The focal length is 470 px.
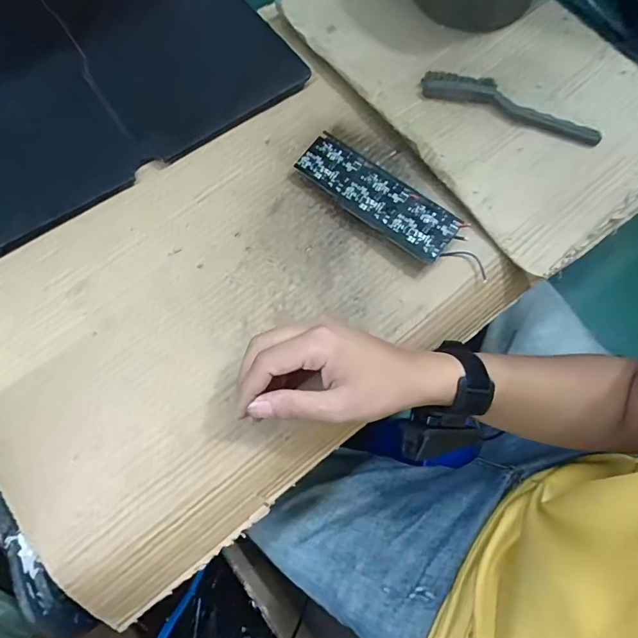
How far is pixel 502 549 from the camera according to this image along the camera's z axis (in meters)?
0.42

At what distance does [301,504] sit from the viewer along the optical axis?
1.929 feet

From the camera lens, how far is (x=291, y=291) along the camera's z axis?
0.41 m

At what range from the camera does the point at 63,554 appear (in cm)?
34.8

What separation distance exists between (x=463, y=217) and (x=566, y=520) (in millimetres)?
260

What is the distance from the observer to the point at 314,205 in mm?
434

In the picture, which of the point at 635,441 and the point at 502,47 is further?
the point at 502,47

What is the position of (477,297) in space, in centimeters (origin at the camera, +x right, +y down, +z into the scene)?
(14.2, -1.9, 42.3)

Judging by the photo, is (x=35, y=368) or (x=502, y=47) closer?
(x=35, y=368)

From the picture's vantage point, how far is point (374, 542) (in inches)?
20.57

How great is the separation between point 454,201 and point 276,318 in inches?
7.48

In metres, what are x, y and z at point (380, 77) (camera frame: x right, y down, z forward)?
(0.060, -0.235, 0.461)

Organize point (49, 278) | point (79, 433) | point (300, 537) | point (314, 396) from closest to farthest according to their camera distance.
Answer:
point (314, 396) → point (79, 433) → point (49, 278) → point (300, 537)

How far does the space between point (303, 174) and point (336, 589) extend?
44.8cm

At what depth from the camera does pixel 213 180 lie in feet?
1.45

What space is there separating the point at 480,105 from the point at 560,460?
1.214 ft

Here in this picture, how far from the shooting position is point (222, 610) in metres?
0.92

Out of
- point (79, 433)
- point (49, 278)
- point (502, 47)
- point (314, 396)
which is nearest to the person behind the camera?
point (314, 396)

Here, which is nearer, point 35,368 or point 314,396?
point 314,396

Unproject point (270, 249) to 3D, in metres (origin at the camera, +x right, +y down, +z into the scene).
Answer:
(-0.043, -0.062, 0.422)

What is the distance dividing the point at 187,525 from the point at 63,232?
0.901ft

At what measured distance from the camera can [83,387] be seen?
38.8 cm

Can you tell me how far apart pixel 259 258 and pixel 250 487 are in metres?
0.19
